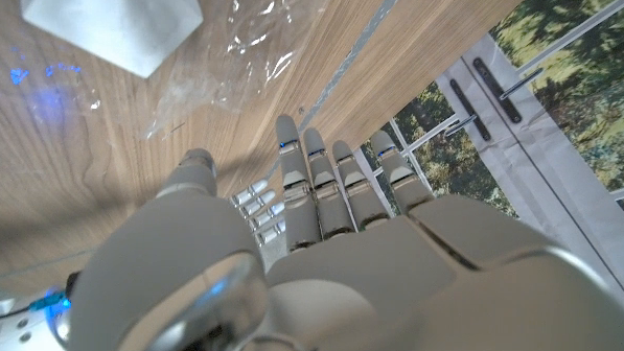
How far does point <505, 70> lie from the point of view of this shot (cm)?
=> About 38.9 cm
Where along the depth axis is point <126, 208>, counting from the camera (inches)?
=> About 15.0 in
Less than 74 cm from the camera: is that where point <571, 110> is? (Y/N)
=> Y
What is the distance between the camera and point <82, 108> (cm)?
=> About 20.0 cm
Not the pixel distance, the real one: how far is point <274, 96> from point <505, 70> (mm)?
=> About 380 mm
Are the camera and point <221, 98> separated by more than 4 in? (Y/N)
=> Y
